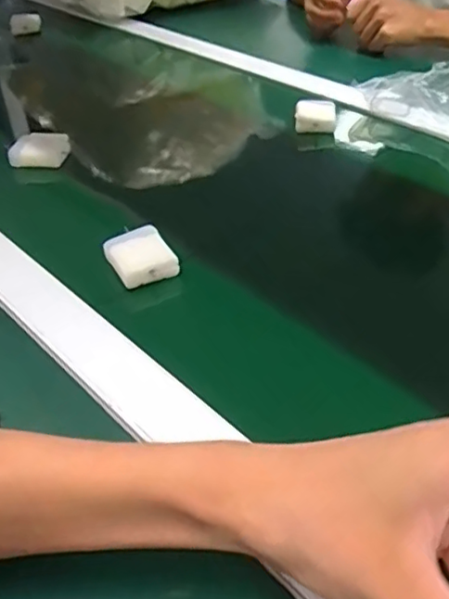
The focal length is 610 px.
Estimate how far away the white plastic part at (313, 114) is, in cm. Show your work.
Opposite edges: (294, 117), (336, 117)
Actual size ≈ 4.6 cm
Size in the image = 336 - 294 = 42 px
Depth = focal length × actual size / size in the image = 610 × 4.6 / 42 = 66.8 cm
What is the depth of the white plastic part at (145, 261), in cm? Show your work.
Opposite edges: (112, 267), (170, 247)
Actual size ≈ 4.6 cm
Size in the image = √((170 - 112)² + (267 - 247)²) = 61 px
Depth = focal length × actual size / size in the image = 610 × 4.6 / 61 = 46.0 cm
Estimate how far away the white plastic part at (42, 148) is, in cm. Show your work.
Opposite edges: (8, 149), (70, 150)
Actual size ≈ 6.3 cm
Size in the image = √((70 - 8)² + (150 - 149)²) = 62 px
Depth = focal length × actual size / size in the image = 610 × 6.3 / 62 = 62.0 cm
